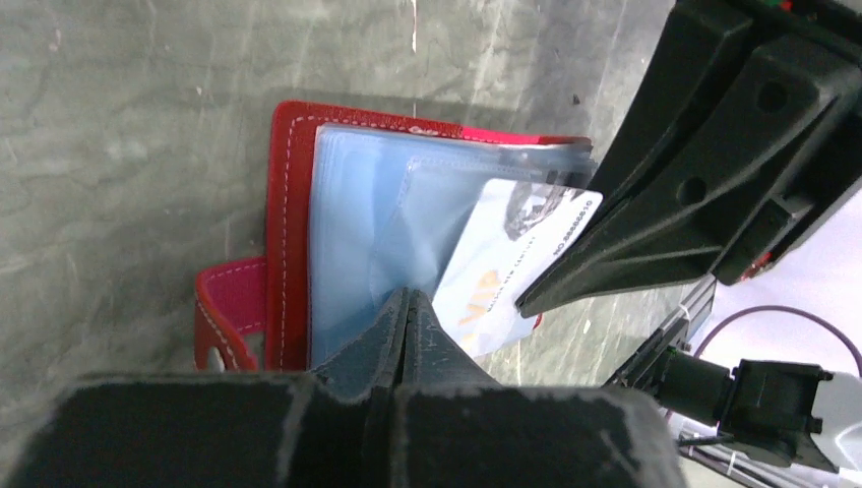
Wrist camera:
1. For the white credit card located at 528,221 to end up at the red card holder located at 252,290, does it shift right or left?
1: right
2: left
2
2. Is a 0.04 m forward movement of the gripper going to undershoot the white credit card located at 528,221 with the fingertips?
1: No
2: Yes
1
